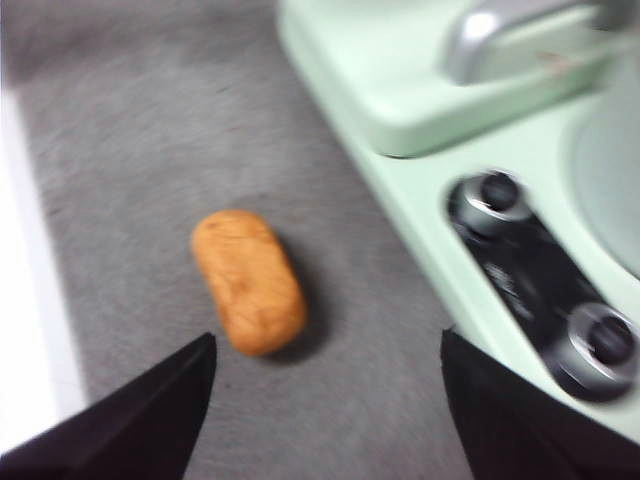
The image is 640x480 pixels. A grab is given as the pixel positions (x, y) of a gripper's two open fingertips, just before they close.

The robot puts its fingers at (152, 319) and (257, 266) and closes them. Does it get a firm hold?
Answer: No

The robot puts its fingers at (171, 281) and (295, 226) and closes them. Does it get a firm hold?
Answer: Yes

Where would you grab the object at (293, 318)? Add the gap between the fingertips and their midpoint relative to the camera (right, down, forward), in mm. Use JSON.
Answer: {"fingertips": [[198, 309], [303, 264]], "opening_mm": 69, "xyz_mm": [-46, 30, 277]}

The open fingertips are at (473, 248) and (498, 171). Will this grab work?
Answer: Yes

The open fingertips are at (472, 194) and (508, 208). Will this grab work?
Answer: No

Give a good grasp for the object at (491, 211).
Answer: [[475, 266], [504, 159]]

